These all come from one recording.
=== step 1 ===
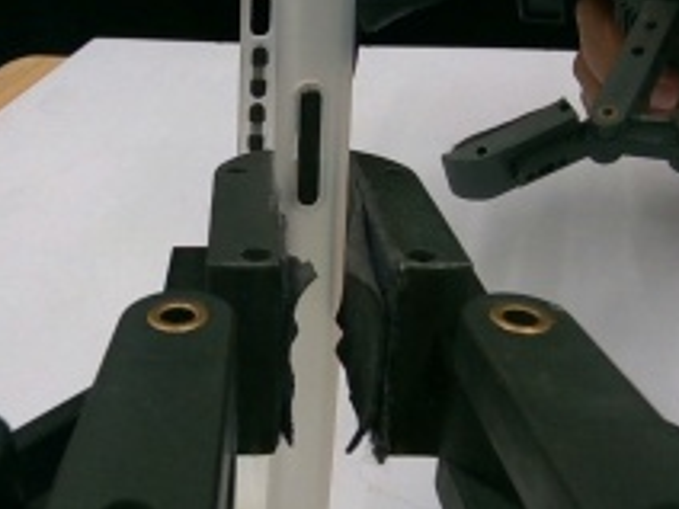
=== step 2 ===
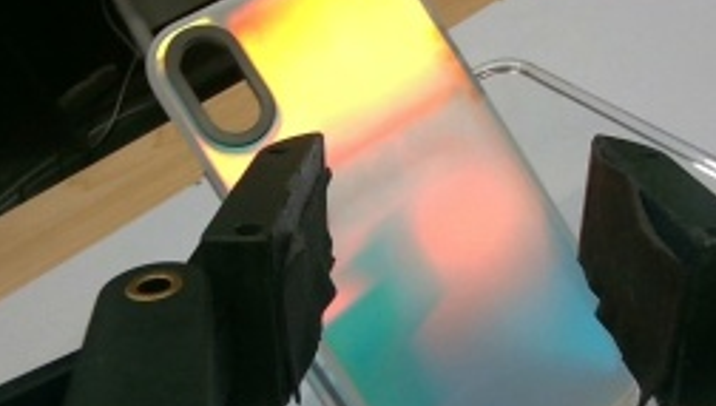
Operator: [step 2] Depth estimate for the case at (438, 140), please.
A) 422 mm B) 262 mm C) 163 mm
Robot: C) 163 mm
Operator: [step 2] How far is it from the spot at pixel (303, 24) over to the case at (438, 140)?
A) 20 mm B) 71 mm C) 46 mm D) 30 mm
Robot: C) 46 mm
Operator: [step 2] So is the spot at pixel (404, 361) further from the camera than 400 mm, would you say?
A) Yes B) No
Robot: B) No
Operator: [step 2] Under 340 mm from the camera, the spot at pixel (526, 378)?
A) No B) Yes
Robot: B) Yes
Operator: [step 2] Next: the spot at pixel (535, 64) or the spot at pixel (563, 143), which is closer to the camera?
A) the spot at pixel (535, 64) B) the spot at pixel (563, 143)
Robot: B) the spot at pixel (563, 143)
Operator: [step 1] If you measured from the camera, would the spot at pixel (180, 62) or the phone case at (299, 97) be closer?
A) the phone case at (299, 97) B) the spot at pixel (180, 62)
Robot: A) the phone case at (299, 97)
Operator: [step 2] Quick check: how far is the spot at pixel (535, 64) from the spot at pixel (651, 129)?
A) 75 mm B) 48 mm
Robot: A) 75 mm
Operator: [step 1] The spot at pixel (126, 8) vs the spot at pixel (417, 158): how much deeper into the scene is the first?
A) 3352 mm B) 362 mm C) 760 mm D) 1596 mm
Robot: C) 760 mm
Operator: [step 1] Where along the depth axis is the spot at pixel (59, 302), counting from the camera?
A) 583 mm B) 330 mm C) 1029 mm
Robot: B) 330 mm
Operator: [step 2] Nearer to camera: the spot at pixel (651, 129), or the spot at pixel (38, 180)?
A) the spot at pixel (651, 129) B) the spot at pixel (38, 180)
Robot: A) the spot at pixel (651, 129)
